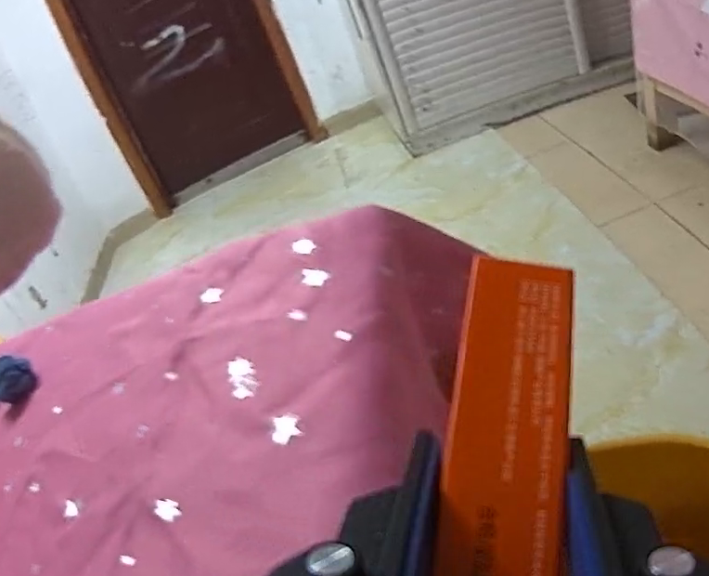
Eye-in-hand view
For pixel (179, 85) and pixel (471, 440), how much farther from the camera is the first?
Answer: Pixel (179, 85) is farther by 7.7 feet.
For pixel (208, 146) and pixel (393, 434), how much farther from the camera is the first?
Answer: Pixel (208, 146) is farther by 7.9 feet.
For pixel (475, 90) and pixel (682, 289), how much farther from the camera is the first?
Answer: Pixel (475, 90) is farther by 2.8 feet.
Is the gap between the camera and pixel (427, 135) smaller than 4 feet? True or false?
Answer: False.
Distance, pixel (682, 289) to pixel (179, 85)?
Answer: It's about 7.4 feet.
